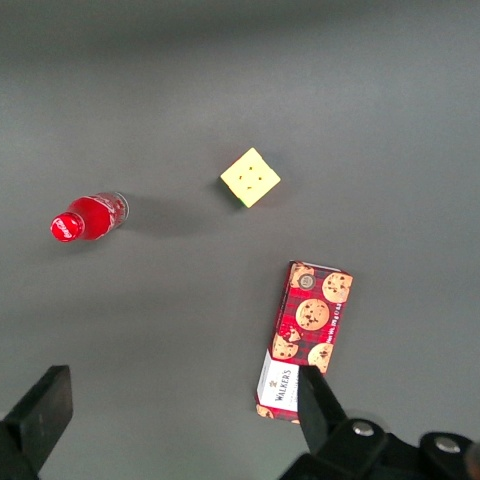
Figure out whether the puzzle cube @ x=250, y=177 lies left or right of the hand.
right
Give the end-effector-frame move to the bottle @ x=94, y=215, all three parts. Answer in inches. Positive means right and up and forward.
-4.5, 1.8, 11.0
What is the lateral distance, with direction, from the gripper tips to the round red cap @ x=67, y=225? Answer in inches. Count right as positive.
-5.0
Along the approach direction, how far must the gripper still advance to reach the round red cap @ x=67, y=225? Answer in inches.
9.1
